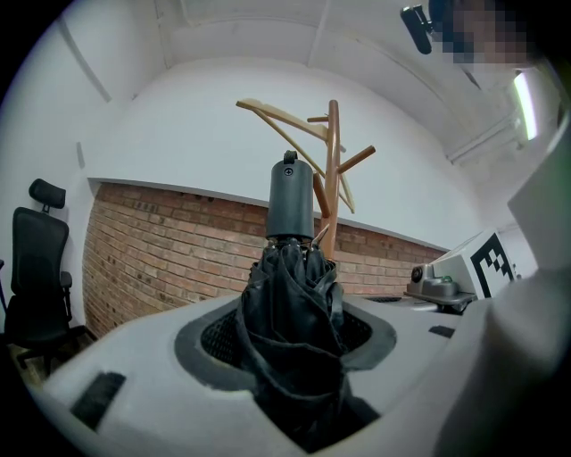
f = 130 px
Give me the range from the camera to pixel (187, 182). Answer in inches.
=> 20.3 inches
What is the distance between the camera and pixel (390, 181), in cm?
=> 66.7 centimeters
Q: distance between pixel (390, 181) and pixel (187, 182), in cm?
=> 108.2 centimeters
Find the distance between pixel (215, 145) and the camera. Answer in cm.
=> 55.9 centimeters
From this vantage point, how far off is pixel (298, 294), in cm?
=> 7.7 centimeters
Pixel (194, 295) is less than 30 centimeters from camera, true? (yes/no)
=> No
